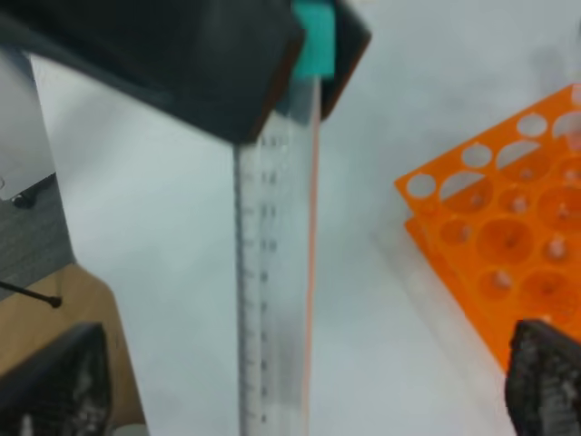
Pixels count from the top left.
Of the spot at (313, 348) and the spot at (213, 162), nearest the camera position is the spot at (313, 348).
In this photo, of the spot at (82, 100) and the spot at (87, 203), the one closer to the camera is the spot at (87, 203).
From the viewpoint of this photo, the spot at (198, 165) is 45.6 centimetres away.
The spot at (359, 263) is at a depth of 36.8 centimetres.
